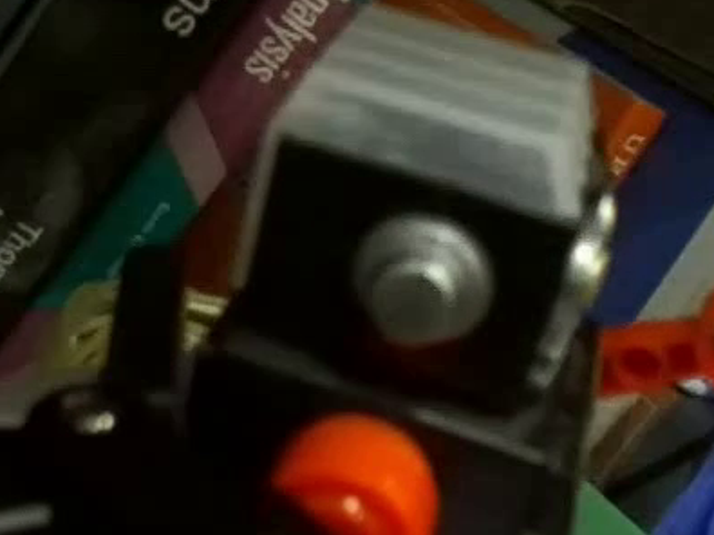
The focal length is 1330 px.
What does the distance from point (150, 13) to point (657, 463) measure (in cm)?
15.4

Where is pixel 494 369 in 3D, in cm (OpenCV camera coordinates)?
(1.2, 0.9, 12.4)

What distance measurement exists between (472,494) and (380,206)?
1.10 inches

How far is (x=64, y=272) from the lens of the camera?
31.0cm

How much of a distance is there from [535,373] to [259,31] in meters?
0.194

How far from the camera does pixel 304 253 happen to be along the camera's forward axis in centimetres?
12.4

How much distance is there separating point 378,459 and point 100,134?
0.603 feet

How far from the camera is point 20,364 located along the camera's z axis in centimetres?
31.4

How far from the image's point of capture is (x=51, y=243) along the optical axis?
295 mm

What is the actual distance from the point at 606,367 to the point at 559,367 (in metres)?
0.033

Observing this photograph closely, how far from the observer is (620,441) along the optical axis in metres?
0.318

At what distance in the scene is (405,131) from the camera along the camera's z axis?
0.120 meters

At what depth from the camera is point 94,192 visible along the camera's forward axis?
0.968 ft

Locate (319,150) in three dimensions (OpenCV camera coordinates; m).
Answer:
(-0.004, -0.011, 0.121)

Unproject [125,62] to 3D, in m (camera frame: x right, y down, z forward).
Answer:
(-0.050, -0.044, 0.279)

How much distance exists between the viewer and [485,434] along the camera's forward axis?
0.406ft

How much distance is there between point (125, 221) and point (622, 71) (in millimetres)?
127

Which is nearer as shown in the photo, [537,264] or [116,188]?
[537,264]

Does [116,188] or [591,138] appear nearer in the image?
[591,138]

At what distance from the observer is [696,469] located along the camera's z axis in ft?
1.028
